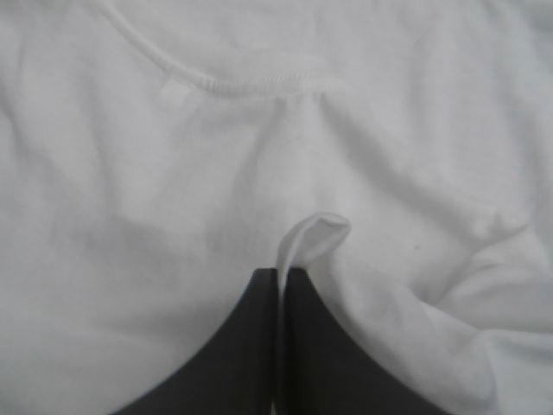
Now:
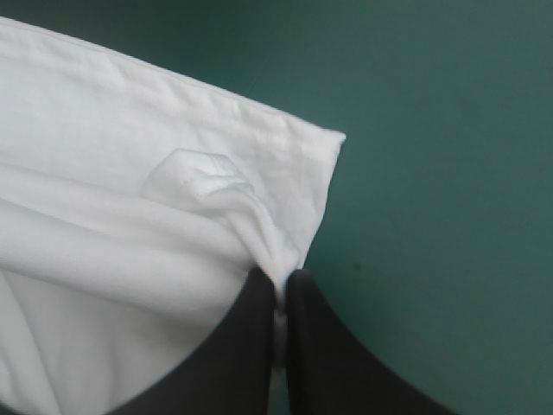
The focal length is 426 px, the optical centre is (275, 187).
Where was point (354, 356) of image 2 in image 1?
on the gripper
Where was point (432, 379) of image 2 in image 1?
out of view
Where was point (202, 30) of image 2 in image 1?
out of view
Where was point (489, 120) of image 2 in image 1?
out of view
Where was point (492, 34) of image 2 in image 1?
out of view
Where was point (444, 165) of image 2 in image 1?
out of view
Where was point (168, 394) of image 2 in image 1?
on the gripper
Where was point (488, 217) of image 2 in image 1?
out of view
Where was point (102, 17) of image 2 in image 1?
out of view
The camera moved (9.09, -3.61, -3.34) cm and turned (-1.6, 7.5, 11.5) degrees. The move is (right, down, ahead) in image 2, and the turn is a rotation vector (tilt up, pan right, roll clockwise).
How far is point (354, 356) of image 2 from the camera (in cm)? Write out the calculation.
Match in image 1: it moves with the camera, so can't triangulate
Depth by eye ≈ 7.7 cm
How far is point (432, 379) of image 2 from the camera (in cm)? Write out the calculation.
Match in image 1: out of view, so can't triangulate
Depth by eye ≈ 20.9 cm
